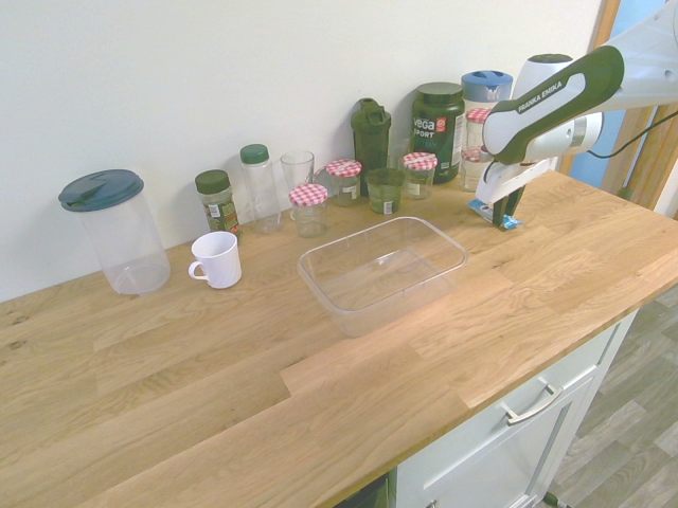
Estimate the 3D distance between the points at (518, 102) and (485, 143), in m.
0.085
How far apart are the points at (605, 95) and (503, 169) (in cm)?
29.2
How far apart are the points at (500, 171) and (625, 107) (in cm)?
27.8
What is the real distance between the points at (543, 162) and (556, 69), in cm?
22.7
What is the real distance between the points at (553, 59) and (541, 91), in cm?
16.0
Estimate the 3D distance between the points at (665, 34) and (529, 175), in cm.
42.1
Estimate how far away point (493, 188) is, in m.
0.771
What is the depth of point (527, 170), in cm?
81.1
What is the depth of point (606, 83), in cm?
45.9
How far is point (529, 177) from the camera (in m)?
0.831
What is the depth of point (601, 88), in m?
0.465
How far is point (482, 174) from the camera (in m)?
0.774
